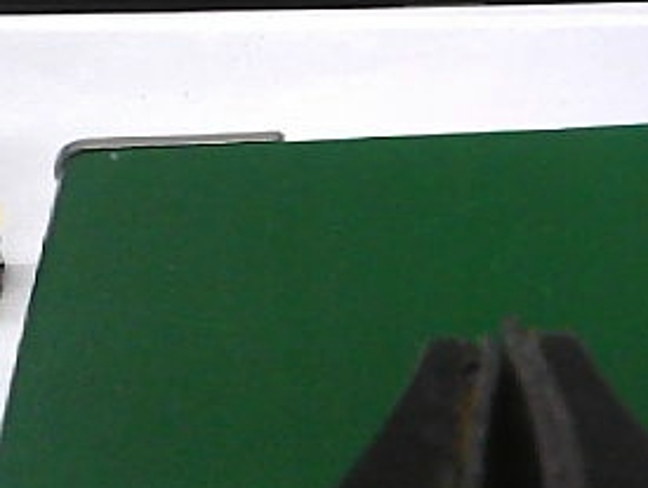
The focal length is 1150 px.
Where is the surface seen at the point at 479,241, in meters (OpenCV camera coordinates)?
(0.052, 0.000, 0.389)

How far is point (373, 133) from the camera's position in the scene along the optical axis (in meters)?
0.534

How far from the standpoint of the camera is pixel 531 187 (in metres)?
0.405

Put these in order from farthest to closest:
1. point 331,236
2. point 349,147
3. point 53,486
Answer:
1. point 349,147
2. point 331,236
3. point 53,486

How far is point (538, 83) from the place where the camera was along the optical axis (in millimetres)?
553

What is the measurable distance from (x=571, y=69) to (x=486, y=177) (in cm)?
17.5

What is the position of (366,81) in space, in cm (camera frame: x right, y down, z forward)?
(2.0, -7.9, 56.1)

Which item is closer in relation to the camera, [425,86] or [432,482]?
[432,482]

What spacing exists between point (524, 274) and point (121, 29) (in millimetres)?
301

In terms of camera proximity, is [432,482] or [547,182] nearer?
[432,482]

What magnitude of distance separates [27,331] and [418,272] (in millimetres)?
122

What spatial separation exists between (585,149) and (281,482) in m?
0.169

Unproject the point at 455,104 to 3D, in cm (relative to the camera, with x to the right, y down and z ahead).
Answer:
(6.2, -6.6, 54.5)

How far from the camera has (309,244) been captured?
0.393m

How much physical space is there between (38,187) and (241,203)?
14.7cm

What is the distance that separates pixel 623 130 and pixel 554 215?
0.175 feet

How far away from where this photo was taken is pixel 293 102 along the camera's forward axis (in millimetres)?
552

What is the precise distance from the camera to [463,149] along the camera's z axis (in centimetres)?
42.0

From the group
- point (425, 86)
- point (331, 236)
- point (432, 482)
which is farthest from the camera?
point (425, 86)

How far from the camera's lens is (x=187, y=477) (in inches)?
13.16

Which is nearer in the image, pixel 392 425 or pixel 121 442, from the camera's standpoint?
pixel 392 425

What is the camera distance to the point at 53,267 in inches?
15.49

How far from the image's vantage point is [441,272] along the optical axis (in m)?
0.380
